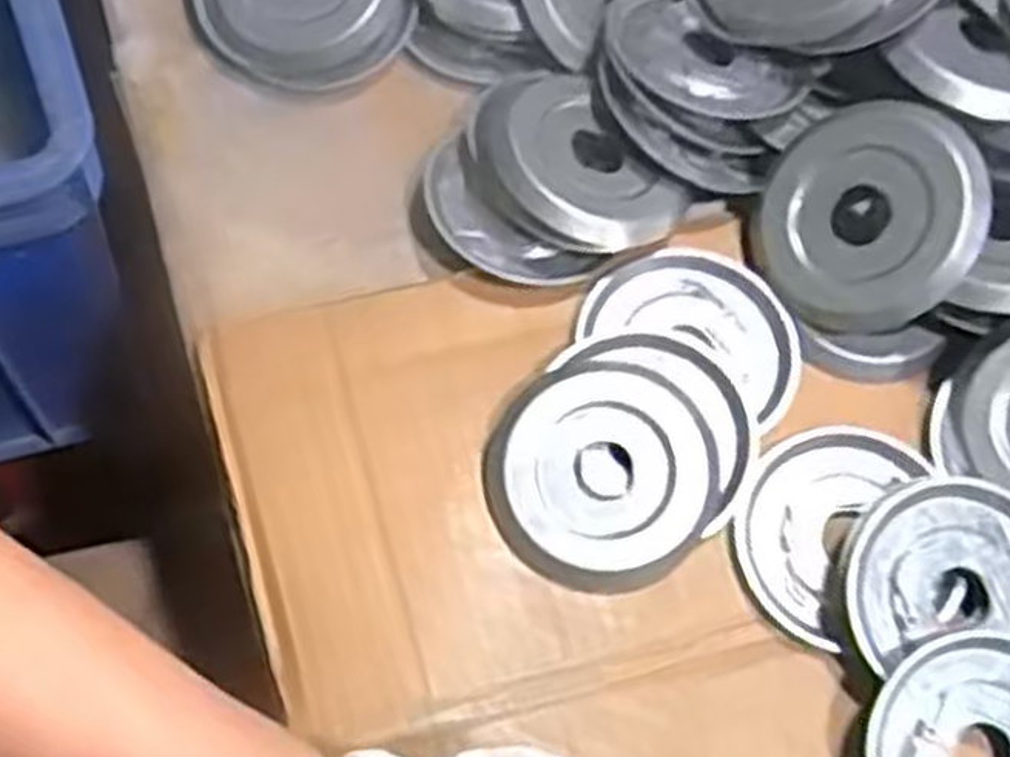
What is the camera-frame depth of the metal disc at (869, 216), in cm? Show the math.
Edge pixels: (749, 219), (992, 219)
Physical size across the line of sight ~ 9.3 cm
Size in the image = 992 - 749 = 243 px
Focal length ~ 1170 px
Depth = focal length * physical size / size in the image = 1170 * 9.3 / 243 = 44.8 cm
